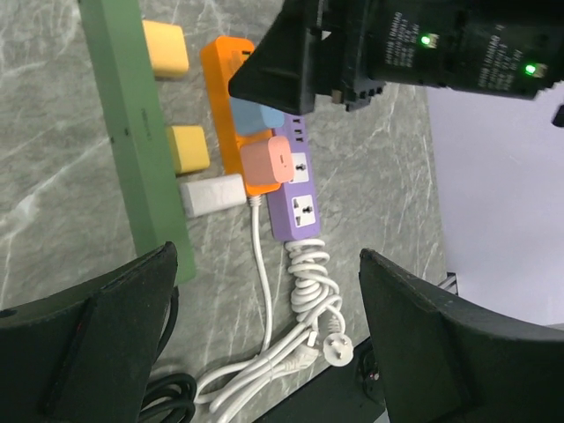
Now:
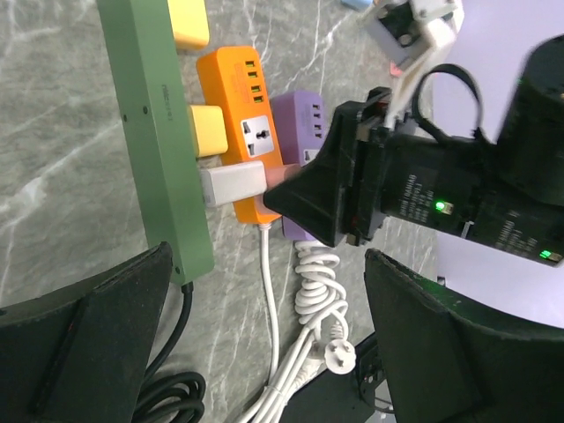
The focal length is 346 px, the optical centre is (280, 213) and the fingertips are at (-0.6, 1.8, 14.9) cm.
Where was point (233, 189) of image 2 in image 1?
[212, 200]
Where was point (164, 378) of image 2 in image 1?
[157, 379]
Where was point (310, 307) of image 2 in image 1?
[305, 304]
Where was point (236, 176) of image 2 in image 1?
[214, 189]
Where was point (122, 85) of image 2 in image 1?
[108, 107]
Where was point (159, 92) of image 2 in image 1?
[138, 116]
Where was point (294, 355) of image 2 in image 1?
[287, 341]
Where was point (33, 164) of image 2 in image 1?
[27, 183]
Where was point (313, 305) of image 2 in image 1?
[308, 302]
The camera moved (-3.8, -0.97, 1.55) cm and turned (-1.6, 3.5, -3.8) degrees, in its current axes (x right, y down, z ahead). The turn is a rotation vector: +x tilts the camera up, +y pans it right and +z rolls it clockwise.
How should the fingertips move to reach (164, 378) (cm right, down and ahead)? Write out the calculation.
Same point in image 1: (157, 379)
Lens distortion: small
Without the rotation = (157, 379) rotated by (1.6, -3.5, 3.8) degrees = (124, 362)
Parallax in x = 124 − 164 = -40 px
Pixels from centre = 124 − 280 = -156 px
Depth = (focal length × move right − pixels from centre × move ahead) / parallax = (346 × (-3.8) − (-156) × 1.55) / (-40) = (-1314.8 − (-241.8)) / (-40) = -1073 / (-40) = 26.8 cm
Right of the camera ≈ -9.1 cm
Down from the camera ≈ 12.9 cm
From the fingertips = (right, down, depth) − fingertips = (-9.1, 12.9, 26.8) − (-0.6, 1.8, 14.9) = (-8.5, 11.1, 11.9) cm
Would closing now pinch that exact spot? no
